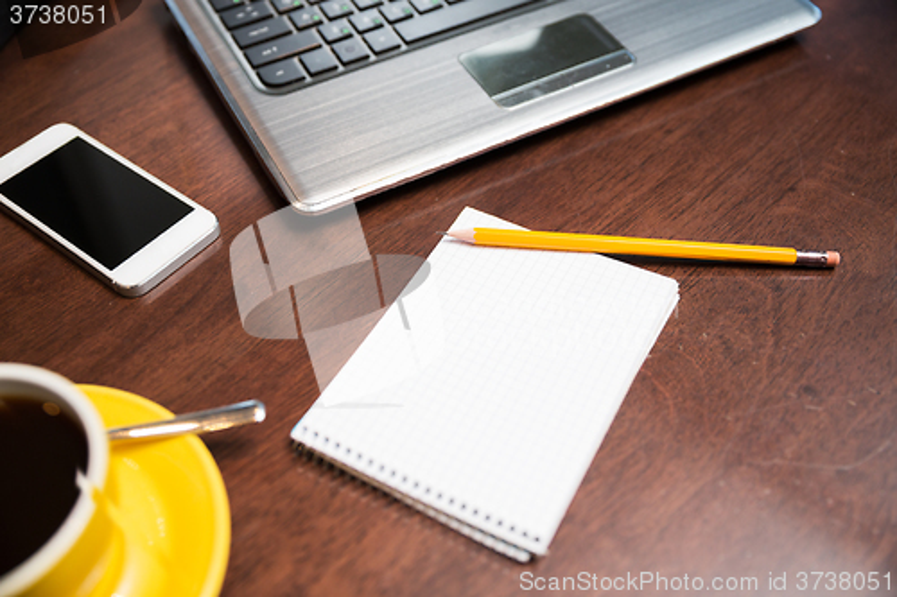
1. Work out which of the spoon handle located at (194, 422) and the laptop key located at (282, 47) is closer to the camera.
The spoon handle
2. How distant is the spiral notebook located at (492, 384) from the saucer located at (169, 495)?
14.2 centimeters
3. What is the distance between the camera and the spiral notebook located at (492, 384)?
39.2 centimeters
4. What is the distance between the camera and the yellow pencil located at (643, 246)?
43.7 centimeters
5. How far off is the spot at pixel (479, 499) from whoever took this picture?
35.9 centimeters
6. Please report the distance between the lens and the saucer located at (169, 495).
34.6 centimeters
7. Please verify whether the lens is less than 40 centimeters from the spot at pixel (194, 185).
No
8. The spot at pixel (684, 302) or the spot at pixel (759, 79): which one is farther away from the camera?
The spot at pixel (759, 79)
